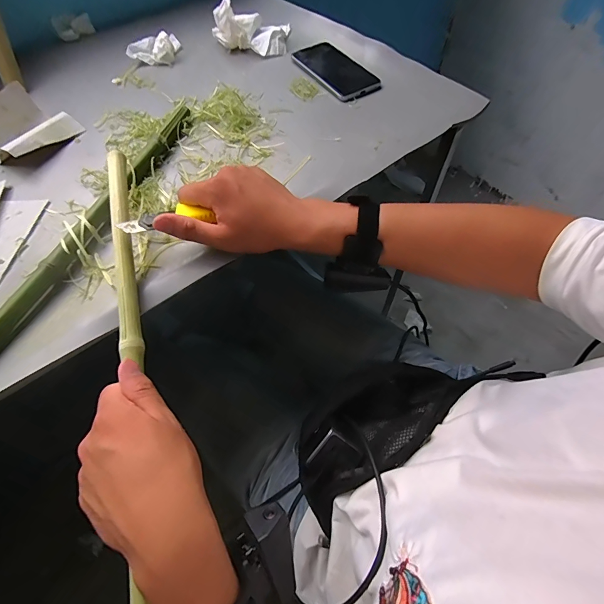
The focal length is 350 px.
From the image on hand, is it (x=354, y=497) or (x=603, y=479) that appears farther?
(x=354, y=497)

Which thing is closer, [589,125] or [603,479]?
[603,479]

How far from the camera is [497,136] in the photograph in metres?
1.388

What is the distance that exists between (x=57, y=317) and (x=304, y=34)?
627mm

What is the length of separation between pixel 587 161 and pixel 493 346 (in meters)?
0.780

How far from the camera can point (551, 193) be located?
4.707 feet

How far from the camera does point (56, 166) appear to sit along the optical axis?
0.467 m

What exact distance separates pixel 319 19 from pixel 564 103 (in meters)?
1.018

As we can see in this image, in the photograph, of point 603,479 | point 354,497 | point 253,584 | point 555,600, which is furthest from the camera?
point 354,497

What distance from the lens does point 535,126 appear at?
128.4 centimetres

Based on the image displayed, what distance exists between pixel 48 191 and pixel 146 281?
21.9cm

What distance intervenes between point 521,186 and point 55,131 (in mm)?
1634

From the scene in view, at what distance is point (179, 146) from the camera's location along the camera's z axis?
475mm

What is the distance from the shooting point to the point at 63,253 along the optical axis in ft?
1.163

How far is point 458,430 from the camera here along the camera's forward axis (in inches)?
12.47

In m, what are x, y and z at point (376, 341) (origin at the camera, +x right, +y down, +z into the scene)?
(0.121, 0.063, 0.565)

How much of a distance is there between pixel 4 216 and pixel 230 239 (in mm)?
298

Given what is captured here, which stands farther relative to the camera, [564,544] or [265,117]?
[265,117]

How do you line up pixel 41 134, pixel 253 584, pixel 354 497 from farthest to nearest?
pixel 41 134, pixel 354 497, pixel 253 584

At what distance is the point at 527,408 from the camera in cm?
26.7

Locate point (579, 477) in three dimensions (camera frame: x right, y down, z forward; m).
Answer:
(0.145, 0.092, 0.182)

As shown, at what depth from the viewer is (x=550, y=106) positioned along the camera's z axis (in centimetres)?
121.2

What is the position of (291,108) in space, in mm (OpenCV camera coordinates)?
(-15, -286, 516)
